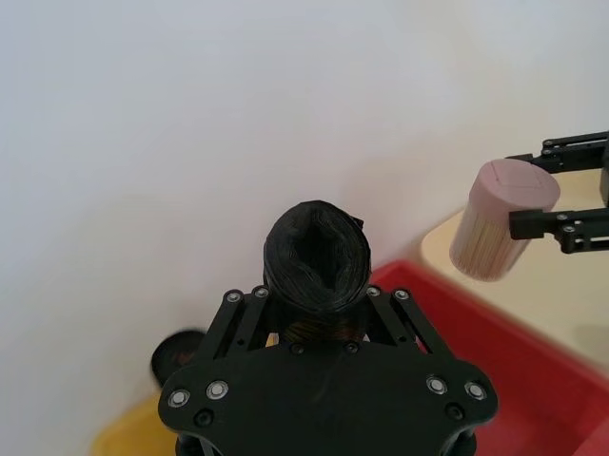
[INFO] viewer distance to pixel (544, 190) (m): 0.21
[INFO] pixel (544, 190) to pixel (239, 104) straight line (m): 0.21
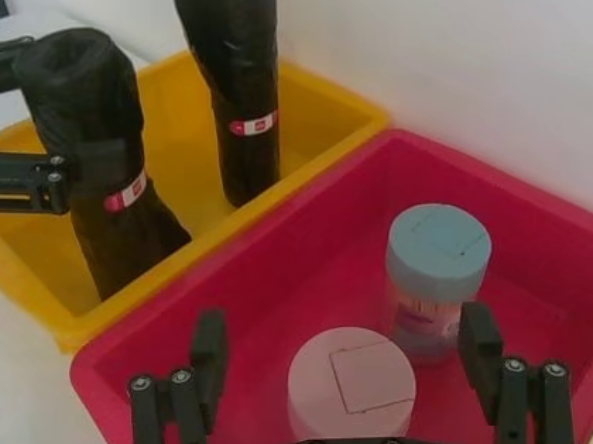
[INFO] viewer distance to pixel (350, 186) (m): 0.33
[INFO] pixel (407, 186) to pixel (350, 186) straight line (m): 0.05
